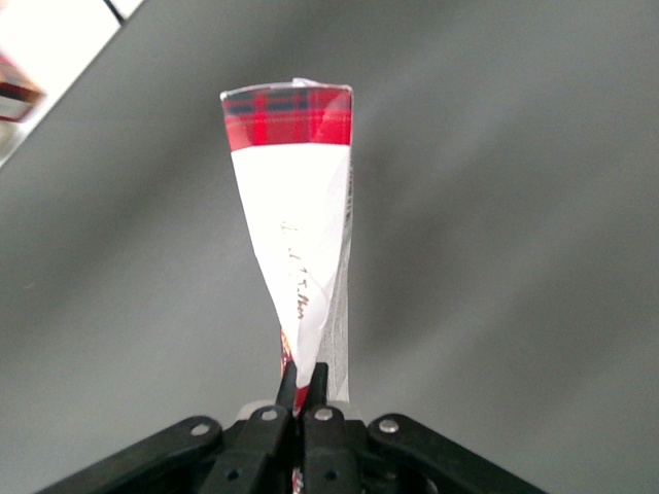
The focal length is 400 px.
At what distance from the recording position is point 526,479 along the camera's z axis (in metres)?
0.442

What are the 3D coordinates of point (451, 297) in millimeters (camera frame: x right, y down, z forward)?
(121, 46, 405)

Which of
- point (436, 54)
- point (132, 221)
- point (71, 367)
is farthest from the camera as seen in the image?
point (71, 367)

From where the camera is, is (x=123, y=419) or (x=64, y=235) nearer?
(x=64, y=235)

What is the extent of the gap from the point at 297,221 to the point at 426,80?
29.2 centimetres

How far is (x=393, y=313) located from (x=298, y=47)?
10.66 inches

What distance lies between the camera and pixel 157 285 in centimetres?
40.3

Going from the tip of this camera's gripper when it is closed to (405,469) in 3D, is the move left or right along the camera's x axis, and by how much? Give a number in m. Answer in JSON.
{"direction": "right", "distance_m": 0.030}

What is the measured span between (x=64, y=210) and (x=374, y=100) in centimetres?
32.0

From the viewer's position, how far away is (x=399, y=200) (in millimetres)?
388

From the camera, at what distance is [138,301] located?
40.6cm

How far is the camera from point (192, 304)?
40.6cm

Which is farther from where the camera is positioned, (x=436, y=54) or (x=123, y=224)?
(x=123, y=224)

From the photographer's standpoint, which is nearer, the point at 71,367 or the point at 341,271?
the point at 341,271

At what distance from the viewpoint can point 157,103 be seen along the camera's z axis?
374mm

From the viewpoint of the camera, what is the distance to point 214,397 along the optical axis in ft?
1.391

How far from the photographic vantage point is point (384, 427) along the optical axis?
107 millimetres

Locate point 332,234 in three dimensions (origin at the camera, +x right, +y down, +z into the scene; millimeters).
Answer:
(0, -6, 140)

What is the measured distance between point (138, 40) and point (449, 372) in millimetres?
444

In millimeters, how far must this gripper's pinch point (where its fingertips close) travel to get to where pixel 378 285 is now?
247

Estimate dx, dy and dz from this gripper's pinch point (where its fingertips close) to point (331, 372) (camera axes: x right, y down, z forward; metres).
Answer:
(0.012, -0.006, -0.010)

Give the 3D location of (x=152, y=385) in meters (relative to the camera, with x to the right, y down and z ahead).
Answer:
(-0.191, 0.141, 0.421)

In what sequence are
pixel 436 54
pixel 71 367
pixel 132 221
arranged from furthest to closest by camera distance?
pixel 71 367 → pixel 132 221 → pixel 436 54

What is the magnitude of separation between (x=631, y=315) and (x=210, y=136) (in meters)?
0.460

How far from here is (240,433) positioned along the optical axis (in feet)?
0.353

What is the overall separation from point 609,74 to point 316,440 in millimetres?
430

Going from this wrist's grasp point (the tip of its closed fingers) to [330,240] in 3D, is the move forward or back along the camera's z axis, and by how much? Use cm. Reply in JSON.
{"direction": "back", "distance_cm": 2.3}
